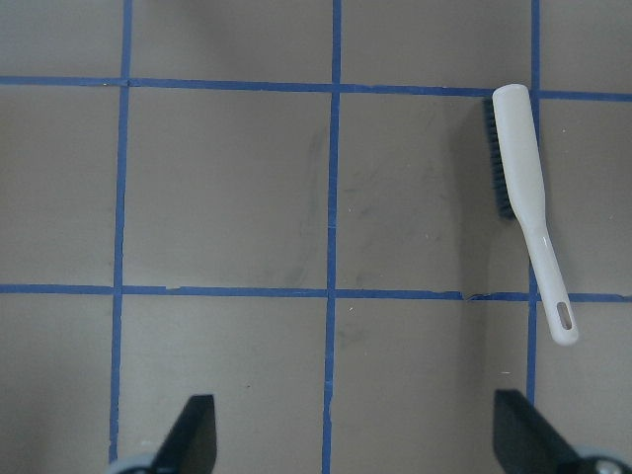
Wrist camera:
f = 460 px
### Say the depth of the brush at (523, 187). Answer in inches. A rough figure will do.
About 19 inches

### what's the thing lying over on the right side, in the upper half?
It's a brush with a long handle.

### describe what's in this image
A white brush with dark bristles lies on a tan surface marked with a grid of blue lines, with dark gripper fingertips at the bottom edge.

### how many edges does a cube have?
12 edges

### What's the camera's distance to the surface at (337, 399) (inches)? A rough figure will do.
About 21 inches

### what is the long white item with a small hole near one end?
It's a brush, lying on its side.

